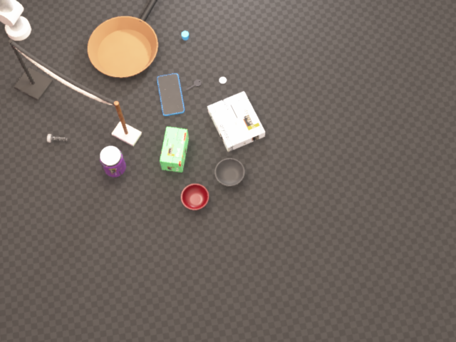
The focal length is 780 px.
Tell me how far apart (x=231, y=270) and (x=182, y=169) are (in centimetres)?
36.8

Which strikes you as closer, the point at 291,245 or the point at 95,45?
the point at 291,245

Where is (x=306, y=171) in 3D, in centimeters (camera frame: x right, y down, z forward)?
(25.4, 0.1, 250.1)

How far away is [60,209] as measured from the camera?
247.1 centimetres

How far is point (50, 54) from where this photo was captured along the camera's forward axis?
2.687 m

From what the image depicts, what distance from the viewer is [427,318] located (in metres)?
2.313

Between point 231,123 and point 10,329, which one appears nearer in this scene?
point 10,329

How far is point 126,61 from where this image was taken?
8.743 ft

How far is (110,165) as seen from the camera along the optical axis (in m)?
2.420

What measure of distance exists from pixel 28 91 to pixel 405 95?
4.167 ft

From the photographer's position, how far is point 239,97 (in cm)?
256.5

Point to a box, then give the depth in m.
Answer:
[174,149], 2.461 m

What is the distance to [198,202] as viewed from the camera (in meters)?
2.465

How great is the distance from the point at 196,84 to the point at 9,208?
0.735 metres

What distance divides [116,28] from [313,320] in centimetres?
120.6

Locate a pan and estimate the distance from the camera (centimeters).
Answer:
[123, 45], 269.0 centimeters

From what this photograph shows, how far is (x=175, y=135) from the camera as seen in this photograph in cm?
248.1

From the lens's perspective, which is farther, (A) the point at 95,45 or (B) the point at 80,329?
(A) the point at 95,45

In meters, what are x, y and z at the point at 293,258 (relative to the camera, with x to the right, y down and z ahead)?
(0.203, 0.271, 2.392)
